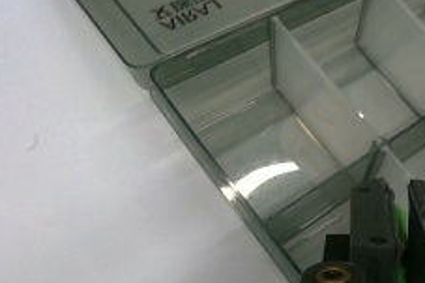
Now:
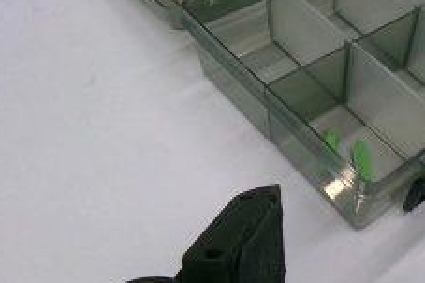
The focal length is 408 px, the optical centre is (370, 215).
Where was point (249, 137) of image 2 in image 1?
[239, 239]
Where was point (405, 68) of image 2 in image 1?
out of view
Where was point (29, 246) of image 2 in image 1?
out of view
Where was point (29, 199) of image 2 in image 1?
out of view
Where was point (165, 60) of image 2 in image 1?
[133, 113]
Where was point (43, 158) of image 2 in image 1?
out of view
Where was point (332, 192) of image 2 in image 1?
out of view
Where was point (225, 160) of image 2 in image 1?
[206, 273]
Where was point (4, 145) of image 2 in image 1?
out of view
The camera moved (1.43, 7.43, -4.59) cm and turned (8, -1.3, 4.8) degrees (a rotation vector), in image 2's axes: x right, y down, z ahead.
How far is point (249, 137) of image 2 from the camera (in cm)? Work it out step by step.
In image 1: (239, 239)
Lens distortion: small
Without the rotation = (239, 239) rotated by (-8, 1.3, -4.8) degrees = (252, 307)
Parallax in y = 307 - 137 = 170 px
Pixels from centre = 307 - 215 = 92 px
Depth = (focal length * move down - pixels from centre * move ahead) / parallax = (408 * 7.43 - 92 * (-4.59)) / 170 = (3031.44 - (-422.28)) / 170 = 3453.72 / 170 = 20.3 cm
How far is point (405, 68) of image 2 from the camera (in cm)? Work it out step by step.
In image 1: out of view, so can't triangulate
Depth by eye: about 23.8 cm
